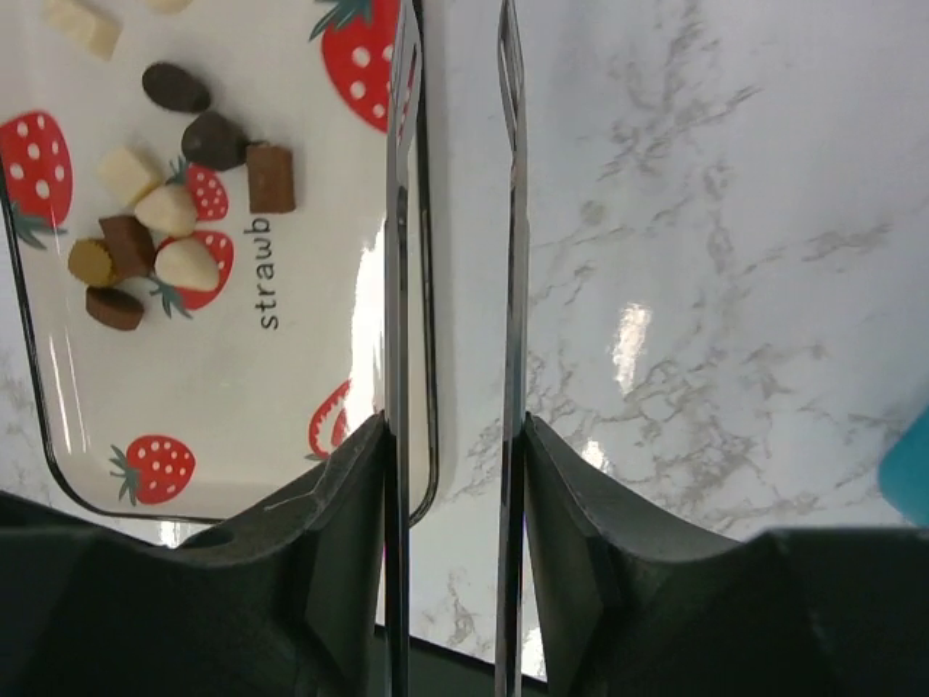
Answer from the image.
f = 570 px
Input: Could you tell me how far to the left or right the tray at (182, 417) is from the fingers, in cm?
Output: 18 centimetres to the left.
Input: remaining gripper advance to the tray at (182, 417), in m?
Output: 0.12 metres.
